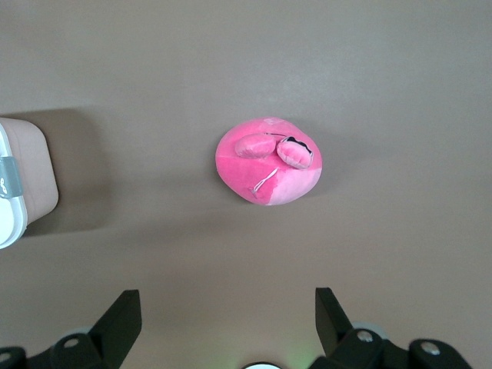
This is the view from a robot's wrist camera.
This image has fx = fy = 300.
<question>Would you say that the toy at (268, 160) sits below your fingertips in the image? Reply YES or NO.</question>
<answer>NO.</answer>
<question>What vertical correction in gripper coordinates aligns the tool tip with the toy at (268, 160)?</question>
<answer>2.5 inches up.</answer>
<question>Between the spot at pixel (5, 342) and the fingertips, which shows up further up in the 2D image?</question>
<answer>The fingertips.</answer>
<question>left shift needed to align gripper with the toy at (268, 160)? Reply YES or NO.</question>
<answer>NO.</answer>
